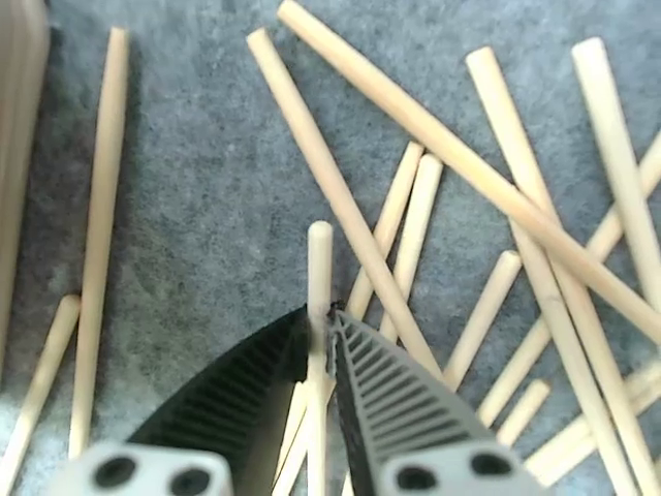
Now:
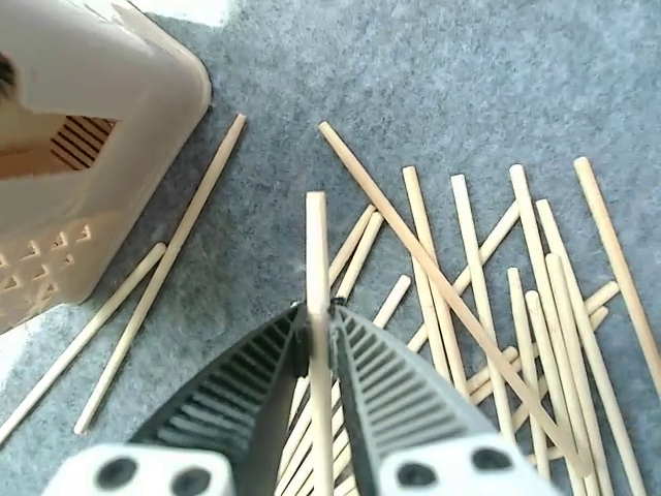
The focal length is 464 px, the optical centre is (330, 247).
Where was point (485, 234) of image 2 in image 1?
[641, 145]
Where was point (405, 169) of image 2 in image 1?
[471, 58]
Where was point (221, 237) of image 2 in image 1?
[165, 261]
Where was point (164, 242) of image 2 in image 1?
[75, 291]
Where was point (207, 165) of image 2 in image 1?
[92, 147]
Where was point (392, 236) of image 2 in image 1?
[465, 190]
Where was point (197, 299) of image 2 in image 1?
[162, 360]
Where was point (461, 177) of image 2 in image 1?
[594, 43]
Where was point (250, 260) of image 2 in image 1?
[226, 287]
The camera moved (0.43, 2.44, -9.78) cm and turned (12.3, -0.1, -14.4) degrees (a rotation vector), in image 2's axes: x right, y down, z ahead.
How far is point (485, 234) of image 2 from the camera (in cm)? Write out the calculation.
In image 1: (641, 145)
Lens distortion: small
With the camera's turn undone = (641, 145) rotated by (-12.3, 0.1, 14.4) degrees = (643, 325)
Shift in x = 643 - 485 = 158 px
Pixels from centre = 643 - 330 = 313 px
Depth = (focal length * move right - pixels from centre * move ahead) / shift = (464 * 0.43 - 313 * (-9.78)) / 158 = (199.52 - (-3061.14)) / 158 = 3260.66 / 158 = 20.6 cm
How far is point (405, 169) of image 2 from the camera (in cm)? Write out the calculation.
In image 1: (471, 58)
Lens distortion: small
With the camera's turn undone = (471, 58) rotated by (-12.3, 0.1, 14.4) degrees = (493, 203)
Shift in x = 493 - 405 = 88 px
Pixels from centre = 493 - 330 = 163 px
Depth = (focal length * move right - pixels from centre * move ahead) / shift = (464 * 0.43 - 163 * (-9.78)) / 88 = (199.52 - (-1594.14)) / 88 = 1793.66 / 88 = 20.4 cm
